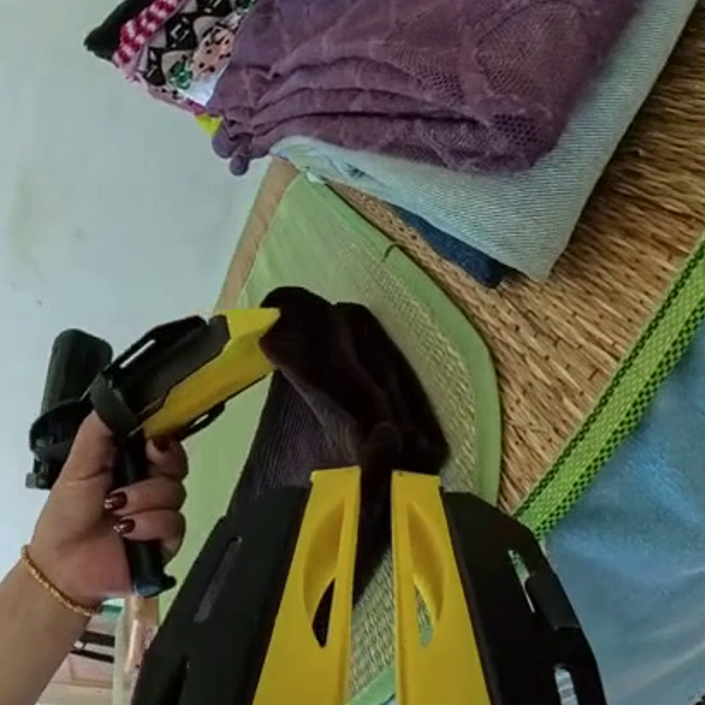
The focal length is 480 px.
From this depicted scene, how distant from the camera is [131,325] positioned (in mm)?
1424

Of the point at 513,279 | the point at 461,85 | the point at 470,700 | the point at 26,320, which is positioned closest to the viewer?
the point at 470,700

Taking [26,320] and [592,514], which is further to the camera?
[26,320]

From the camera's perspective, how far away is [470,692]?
0.058 meters

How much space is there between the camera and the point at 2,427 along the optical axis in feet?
4.532

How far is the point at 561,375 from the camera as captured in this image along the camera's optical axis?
0.226 meters

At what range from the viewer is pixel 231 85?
55.7cm

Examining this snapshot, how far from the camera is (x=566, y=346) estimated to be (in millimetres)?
230

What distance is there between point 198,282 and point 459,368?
1262 mm

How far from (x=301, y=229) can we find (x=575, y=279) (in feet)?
2.026

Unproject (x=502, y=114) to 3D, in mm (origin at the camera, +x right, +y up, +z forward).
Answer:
(52, 89, 165)

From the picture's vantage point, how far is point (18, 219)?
1148 millimetres

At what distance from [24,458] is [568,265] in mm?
1811

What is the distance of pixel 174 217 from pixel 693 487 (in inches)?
53.80

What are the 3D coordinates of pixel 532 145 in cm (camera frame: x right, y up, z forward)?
(6.4, 8.0, 16.9)

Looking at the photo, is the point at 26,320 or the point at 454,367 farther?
the point at 26,320

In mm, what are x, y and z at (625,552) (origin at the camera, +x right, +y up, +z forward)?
(140, -94, 205)

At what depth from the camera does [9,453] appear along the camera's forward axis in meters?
1.437

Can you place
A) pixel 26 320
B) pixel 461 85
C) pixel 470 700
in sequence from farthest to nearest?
pixel 26 320
pixel 461 85
pixel 470 700

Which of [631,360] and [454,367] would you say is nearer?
[631,360]

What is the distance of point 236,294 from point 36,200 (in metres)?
0.632

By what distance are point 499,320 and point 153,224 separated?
4.061 ft

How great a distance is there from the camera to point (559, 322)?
240 mm
